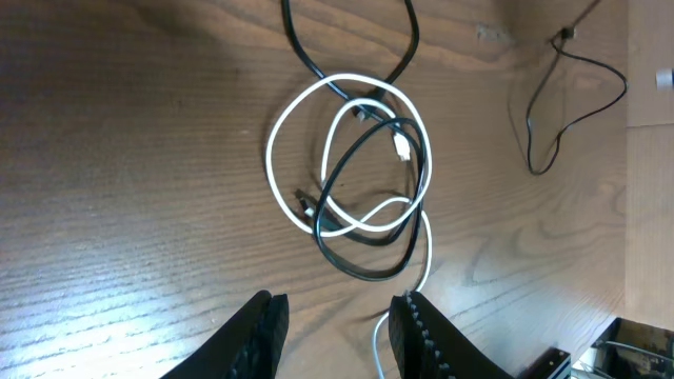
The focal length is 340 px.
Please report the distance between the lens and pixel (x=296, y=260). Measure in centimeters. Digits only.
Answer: 23.2
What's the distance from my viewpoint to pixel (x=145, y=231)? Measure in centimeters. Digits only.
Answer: 17.5
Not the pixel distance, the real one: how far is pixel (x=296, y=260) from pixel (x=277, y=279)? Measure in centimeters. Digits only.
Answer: 1.8
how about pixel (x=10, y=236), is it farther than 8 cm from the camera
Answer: yes
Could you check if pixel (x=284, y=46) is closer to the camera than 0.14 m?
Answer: no
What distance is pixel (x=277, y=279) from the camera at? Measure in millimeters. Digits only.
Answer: 223
